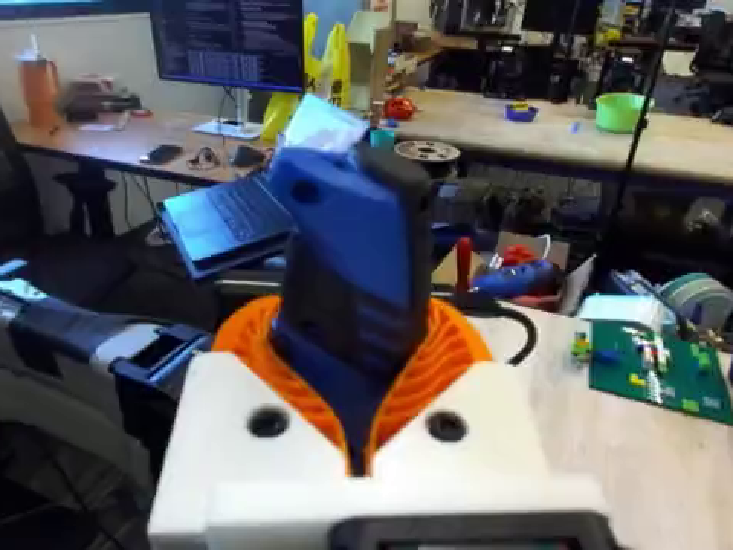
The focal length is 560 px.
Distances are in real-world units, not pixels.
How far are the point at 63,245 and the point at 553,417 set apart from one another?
181.5cm

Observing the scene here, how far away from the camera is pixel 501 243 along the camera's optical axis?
122.5 cm

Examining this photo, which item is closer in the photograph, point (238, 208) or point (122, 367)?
point (122, 367)

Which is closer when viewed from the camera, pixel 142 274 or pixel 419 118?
pixel 419 118

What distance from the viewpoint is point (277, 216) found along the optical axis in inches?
43.96

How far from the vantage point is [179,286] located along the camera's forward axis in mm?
2594

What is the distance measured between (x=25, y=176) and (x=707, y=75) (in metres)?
6.791

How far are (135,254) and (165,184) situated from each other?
450mm

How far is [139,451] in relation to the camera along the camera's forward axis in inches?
15.74

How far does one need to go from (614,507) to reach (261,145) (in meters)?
1.579

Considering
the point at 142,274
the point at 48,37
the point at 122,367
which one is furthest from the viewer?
the point at 142,274

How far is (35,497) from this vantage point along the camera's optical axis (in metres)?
1.517

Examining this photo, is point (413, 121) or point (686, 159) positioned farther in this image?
point (413, 121)

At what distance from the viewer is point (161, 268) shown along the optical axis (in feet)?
8.987

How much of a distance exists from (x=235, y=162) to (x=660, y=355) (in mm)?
1312

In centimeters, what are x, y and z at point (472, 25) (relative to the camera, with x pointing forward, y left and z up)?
(421.3, -79.4, 188.2)

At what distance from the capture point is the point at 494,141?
6.925 ft

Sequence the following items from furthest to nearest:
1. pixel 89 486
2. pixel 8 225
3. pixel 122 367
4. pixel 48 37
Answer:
1. pixel 48 37
2. pixel 8 225
3. pixel 89 486
4. pixel 122 367

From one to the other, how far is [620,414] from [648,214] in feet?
6.802

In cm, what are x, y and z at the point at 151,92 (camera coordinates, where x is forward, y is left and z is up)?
(276.2, 108.6, 92.5)

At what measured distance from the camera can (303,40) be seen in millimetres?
1775

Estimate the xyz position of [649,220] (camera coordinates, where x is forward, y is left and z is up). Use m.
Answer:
(2.429, -1.199, 0.232)

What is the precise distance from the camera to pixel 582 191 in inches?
131.81
